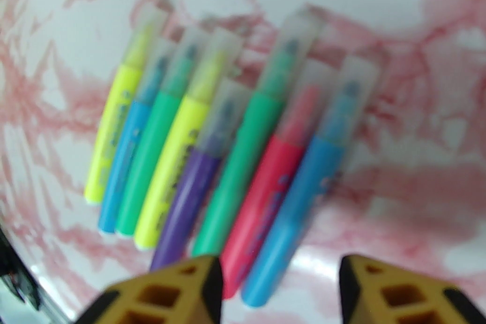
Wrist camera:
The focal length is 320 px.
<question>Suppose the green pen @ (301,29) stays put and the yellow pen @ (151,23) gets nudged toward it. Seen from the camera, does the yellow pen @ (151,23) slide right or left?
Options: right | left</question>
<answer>right</answer>
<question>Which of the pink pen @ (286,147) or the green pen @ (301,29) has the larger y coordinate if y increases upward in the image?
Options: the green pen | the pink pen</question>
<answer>the green pen</answer>
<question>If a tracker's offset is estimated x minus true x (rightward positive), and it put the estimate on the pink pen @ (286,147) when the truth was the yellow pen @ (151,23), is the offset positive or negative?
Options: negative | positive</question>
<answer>positive</answer>
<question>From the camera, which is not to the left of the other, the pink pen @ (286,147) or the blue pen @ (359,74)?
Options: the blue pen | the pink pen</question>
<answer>the blue pen</answer>
